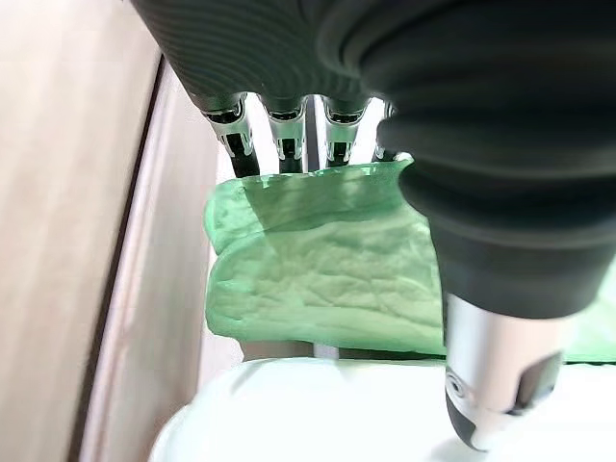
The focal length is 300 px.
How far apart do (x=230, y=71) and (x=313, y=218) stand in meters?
0.051

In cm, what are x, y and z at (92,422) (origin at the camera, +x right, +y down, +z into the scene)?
(-5.6, 4.4, 7.7)

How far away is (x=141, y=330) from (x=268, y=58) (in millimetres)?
86

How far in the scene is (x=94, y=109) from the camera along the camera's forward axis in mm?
88

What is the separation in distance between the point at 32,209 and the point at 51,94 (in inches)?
1.21

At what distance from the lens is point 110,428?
79 millimetres

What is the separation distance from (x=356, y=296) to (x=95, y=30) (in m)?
0.116

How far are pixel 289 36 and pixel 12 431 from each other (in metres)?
0.098

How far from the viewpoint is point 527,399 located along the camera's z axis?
0.065 m

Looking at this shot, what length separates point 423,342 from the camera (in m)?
0.108

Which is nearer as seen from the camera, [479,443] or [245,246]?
[479,443]

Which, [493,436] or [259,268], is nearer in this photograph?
[493,436]

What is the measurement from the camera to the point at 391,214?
4.15 inches

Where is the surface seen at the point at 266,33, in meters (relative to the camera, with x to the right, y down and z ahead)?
(-0.010, -0.046, 0.065)

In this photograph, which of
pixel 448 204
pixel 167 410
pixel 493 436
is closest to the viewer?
pixel 448 204

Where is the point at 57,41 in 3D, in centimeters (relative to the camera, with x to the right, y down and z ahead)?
(-6.7, -5.4, 7.8)

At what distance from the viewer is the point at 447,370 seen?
71 mm

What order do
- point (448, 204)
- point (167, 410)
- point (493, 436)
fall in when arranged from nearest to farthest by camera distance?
point (448, 204) < point (493, 436) < point (167, 410)

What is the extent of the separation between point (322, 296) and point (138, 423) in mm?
67

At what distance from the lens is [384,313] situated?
10.5 cm

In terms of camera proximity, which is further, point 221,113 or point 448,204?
point 221,113

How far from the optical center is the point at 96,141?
0.088 metres

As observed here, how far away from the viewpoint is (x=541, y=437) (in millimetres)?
87
